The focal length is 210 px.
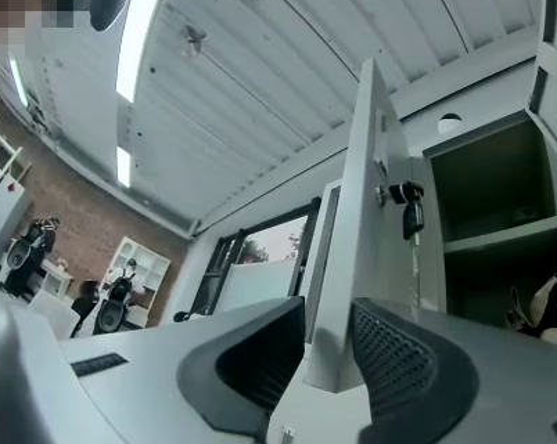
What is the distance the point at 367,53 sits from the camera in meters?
0.992

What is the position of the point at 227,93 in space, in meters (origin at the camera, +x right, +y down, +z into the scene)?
(-0.483, -1.090, 1.644)

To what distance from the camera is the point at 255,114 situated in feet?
5.767

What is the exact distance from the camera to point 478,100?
693 mm

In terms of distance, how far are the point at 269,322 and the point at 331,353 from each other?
0.049m

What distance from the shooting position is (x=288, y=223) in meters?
2.517

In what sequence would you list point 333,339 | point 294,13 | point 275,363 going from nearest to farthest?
point 275,363, point 333,339, point 294,13

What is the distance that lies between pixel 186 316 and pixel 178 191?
232.2 cm

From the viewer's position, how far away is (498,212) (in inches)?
15.72

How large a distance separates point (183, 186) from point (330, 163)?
9.023 feet

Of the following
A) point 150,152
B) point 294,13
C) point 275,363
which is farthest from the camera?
point 150,152

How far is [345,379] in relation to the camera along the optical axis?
10.3 cm

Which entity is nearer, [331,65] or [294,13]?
[294,13]

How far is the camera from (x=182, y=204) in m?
4.214

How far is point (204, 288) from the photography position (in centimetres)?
375.2

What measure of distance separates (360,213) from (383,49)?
1455 mm

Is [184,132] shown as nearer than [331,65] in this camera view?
No

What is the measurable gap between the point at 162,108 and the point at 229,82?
0.979 meters

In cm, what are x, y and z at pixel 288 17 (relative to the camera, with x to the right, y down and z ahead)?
(-0.9, -126.3, 96.1)

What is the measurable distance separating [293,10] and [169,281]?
191.70 inches

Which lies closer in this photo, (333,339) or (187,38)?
(333,339)

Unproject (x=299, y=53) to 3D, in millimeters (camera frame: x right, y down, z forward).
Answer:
(92, -1137, 1155)

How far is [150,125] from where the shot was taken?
2.334 metres
